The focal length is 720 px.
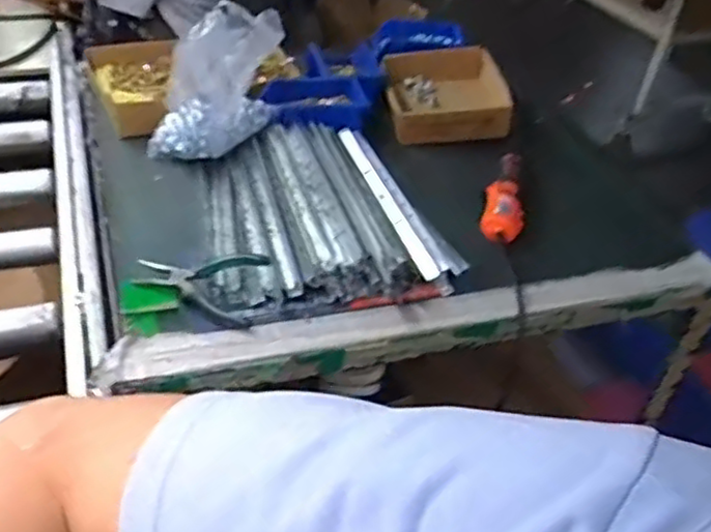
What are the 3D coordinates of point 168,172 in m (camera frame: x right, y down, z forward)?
(-0.262, -0.131, 0.992)

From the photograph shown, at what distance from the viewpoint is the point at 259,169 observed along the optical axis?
3.165 ft

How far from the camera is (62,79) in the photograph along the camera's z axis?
1220 millimetres

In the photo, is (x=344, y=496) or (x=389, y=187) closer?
(x=344, y=496)

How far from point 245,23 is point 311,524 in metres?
0.862

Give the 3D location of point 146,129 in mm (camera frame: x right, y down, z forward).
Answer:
(-305, -199, 1034)

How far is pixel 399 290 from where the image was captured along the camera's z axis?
0.811 metres

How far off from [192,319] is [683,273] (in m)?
0.612

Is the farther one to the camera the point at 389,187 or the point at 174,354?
the point at 389,187

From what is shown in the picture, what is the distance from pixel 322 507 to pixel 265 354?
0.526 meters

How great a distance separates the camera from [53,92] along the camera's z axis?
3.954 feet

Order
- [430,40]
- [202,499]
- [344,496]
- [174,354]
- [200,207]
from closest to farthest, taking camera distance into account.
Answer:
[344,496], [202,499], [174,354], [200,207], [430,40]

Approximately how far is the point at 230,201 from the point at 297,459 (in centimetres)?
71.5

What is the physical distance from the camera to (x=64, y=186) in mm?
988

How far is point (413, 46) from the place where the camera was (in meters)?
1.304

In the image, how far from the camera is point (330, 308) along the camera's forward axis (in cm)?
82.4

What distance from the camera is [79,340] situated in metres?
0.764

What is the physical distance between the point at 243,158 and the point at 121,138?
0.199 m

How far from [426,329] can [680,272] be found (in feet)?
1.160

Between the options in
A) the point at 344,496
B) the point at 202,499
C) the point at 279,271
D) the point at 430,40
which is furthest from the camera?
the point at 430,40

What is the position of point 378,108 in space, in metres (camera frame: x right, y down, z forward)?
(0.037, -0.253, 1.156)

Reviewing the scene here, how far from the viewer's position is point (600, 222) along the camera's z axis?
1203 millimetres

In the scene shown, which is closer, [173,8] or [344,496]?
[344,496]
